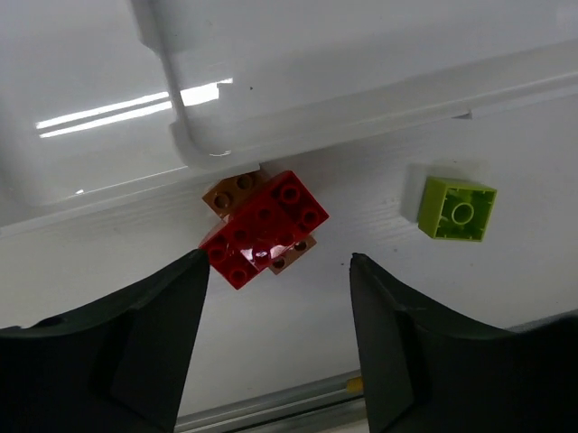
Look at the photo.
From where the picture was taken, the red brick at (264,225) is about 7.0 inches away.
Taking depth into account, the spot at (109,60) and the red brick at (264,225) are 4.3 inches apart.
The picture puts the spot at (298,238) at a depth of 7.2 inches.
Straight-line distance, the spot at (275,361) to the spot at (256,271): 3.5 inches.
Of the spot at (295,267) and the spot at (81,349), the shallower in depth is the spot at (81,349).
The z-distance from the camera to the spot at (256,271) is 7.3 inches.
Of the spot at (275,361) and the spot at (109,60), the one with the larger depth is the spot at (275,361).
